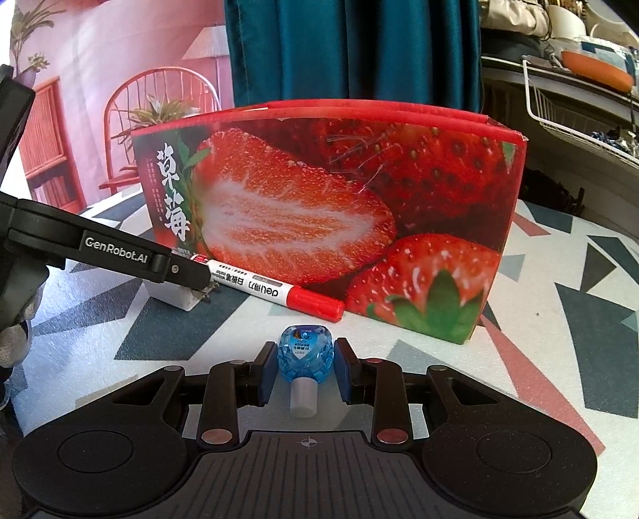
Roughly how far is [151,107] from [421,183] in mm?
977

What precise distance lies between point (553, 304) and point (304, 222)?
0.706 ft

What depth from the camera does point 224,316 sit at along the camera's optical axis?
0.666 ft

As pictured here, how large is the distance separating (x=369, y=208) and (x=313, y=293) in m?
0.07

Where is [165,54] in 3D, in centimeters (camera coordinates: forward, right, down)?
(67.4, -45.2, -72.2)

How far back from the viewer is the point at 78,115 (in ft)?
2.07

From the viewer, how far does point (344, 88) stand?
1.495ft

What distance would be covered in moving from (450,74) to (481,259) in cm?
46.2

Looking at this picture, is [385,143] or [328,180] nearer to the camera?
[385,143]

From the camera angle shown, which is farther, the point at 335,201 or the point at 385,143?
the point at 335,201

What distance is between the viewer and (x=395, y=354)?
167mm

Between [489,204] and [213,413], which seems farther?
[489,204]

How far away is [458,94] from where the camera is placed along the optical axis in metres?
0.41

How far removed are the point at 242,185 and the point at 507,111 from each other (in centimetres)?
96.6

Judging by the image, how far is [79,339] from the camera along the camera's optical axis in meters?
0.18

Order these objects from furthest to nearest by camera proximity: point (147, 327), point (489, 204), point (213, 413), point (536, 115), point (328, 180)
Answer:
1. point (536, 115)
2. point (147, 327)
3. point (328, 180)
4. point (489, 204)
5. point (213, 413)

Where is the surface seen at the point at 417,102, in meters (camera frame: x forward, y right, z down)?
(0.415, 0.188, -0.299)

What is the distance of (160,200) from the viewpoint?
9.52 inches

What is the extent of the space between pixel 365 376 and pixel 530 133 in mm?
1037

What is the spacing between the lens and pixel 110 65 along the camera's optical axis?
0.60 m

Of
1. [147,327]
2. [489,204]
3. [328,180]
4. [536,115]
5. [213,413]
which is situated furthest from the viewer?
[536,115]

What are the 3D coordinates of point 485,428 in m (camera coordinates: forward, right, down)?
(0.052, 0.040, 0.033)

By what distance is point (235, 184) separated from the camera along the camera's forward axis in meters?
0.19
